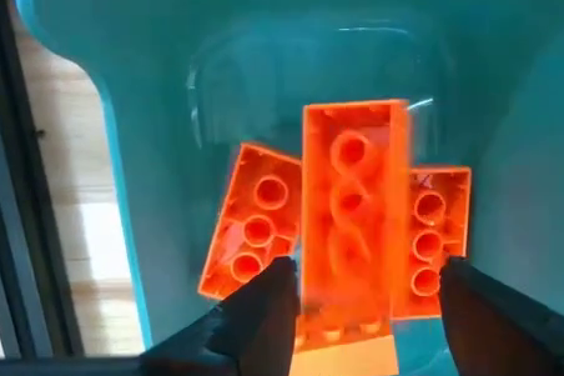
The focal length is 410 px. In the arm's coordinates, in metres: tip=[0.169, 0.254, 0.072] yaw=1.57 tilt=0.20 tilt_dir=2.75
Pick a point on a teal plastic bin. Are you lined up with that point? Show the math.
Teal plastic bin: pixel (209, 51)
Going straight down, the gripper lands at: (342, 218)
Offset right in the picture ≈ -0.055 m
Offset up in the picture ≈ 0.071 m
Picture right, in the arm's axes = (cos(yaw), sin(yaw)) = (cos(1.57), sin(1.57)) = (0.001, 1.000)
Picture up, in the arm's axes = (-sin(yaw), cos(yaw)) = (-1.000, 0.001)
Move = offset right * picture right + offset up * picture up = -0.055 * (0.001, 1.000) + 0.071 * (-1.000, 0.001) = (-0.071, -0.055) m
Goal = tip + move = (0.169, 0.254) + (-0.071, -0.055) = (0.098, 0.199) m
Distance to move = sqrt((-0.071)^2 + (-0.055)^2) = 0.090 m
Lined up (within 0.02 m)? 0.090 >= 0.02, so no
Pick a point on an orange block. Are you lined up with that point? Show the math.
Orange block: pixel (442, 183)
Going straight down, the gripper lands at: (342, 218)
Offset right in the picture ≈ 0.037 m
Offset up in the picture ≈ 0.018 m
Picture right, in the arm's axes = (cos(yaw), sin(yaw)) = (cos(1.57), sin(1.57)) = (0.001, 1.000)
Picture up, in the arm's axes = (-sin(yaw), cos(yaw)) = (-1.000, 0.001)
Move = offset right * picture right + offset up * picture up = 0.037 * (0.001, 1.000) + 0.018 * (-1.000, 0.001) = (-0.018, 0.037) m
Goal = tip + move = (0.169, 0.254) + (-0.018, 0.037) = (0.151, 0.291) m
Distance to move = sqrt((-0.018)^2 + 0.037^2) = 0.041 m
Lined up (within 0.02 m)? 0.041 >= 0.02, so no
